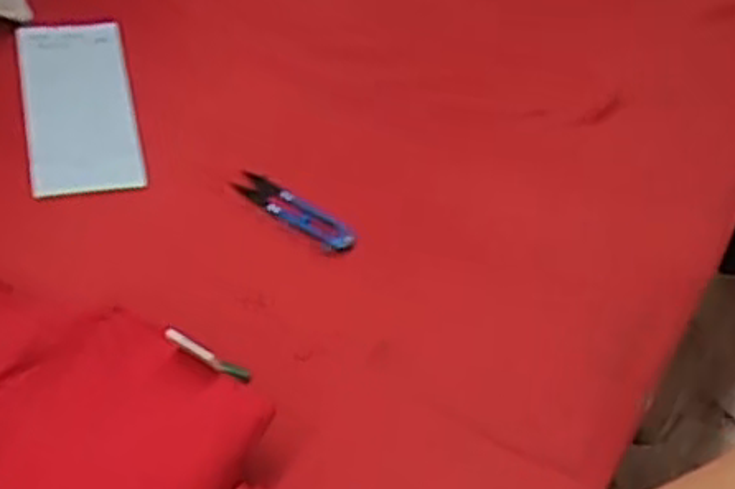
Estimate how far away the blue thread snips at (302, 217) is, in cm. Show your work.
Edges: (242, 176), (355, 245)
Real span: about 9.6 cm
Span in the image = sqrt((355 - 242)^2 + (245 - 176)^2) = 132 px
Focal length: about 950 px
Distance from the camera = focal length * real span / span in the image = 950 * 9.6 / 132 = 69.1 cm
